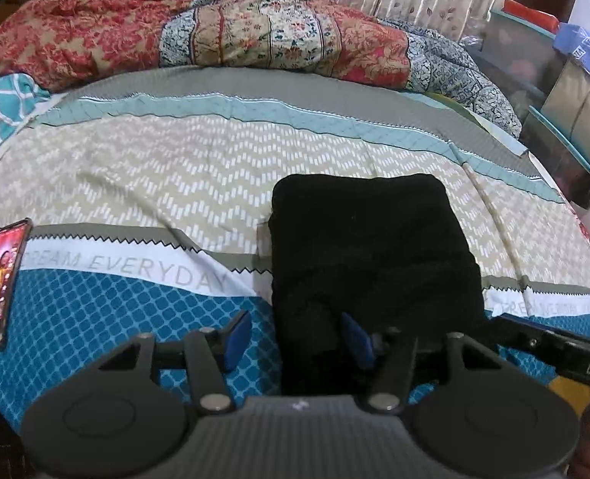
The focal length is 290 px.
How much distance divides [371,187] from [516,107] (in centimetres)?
107.1

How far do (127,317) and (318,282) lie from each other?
0.15 meters

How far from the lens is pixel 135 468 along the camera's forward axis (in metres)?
0.03

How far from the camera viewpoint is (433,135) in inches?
20.24

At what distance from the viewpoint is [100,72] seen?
463 millimetres

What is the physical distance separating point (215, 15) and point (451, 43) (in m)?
0.83

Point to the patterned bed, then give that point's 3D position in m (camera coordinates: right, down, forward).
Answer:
(178, 171), at (-0.133, -0.078, 0.301)

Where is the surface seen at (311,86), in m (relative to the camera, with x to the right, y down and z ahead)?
(0.034, -0.337, 0.563)

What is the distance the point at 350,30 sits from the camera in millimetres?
552

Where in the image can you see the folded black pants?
(373,252)

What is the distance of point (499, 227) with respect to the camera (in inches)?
13.92

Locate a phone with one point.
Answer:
[4,282]

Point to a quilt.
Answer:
(254,34)

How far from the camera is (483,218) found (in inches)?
14.04

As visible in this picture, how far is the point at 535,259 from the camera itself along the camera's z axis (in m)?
0.33

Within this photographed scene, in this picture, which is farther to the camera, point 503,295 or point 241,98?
point 241,98

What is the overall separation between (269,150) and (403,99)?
0.48m

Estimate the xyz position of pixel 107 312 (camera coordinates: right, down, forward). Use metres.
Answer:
(-0.147, 0.055, 0.183)

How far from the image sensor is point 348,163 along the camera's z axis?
0.39m

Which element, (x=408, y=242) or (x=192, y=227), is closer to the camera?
(x=408, y=242)
